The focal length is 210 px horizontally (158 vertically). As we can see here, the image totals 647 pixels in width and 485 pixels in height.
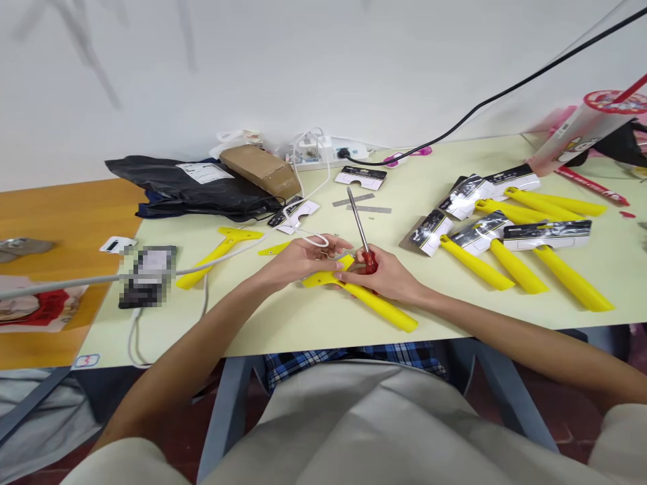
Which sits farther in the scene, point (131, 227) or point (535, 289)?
point (131, 227)

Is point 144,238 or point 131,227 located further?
point 131,227

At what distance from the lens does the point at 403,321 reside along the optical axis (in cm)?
31.5

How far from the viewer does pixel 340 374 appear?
1.409ft

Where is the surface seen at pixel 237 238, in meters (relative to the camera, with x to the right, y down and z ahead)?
(-0.186, -0.012, 0.477)

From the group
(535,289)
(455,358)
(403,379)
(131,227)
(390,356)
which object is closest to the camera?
(535,289)

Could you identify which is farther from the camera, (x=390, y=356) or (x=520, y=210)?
(x=390, y=356)

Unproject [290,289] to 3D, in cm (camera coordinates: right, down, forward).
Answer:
(-6.0, 11.2, 39.6)

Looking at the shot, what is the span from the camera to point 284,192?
496 millimetres

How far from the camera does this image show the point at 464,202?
407 mm

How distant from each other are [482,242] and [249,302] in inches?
16.35

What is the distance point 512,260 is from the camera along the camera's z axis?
13.50 inches

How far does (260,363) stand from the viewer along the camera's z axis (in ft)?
1.72

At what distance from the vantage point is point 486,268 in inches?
13.65

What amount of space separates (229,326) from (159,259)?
0.32m

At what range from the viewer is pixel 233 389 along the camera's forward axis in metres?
0.43

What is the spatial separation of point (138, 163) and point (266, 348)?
0.57m

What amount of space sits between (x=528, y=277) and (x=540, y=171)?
350 mm

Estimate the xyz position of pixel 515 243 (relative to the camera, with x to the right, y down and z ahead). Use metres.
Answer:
(0.347, 0.003, 0.358)

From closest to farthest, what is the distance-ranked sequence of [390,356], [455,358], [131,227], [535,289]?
[535,289] → [390,356] → [455,358] → [131,227]

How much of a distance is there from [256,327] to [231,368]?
18.9cm

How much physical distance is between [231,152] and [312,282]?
41.7cm

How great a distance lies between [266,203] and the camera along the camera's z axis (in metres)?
0.48
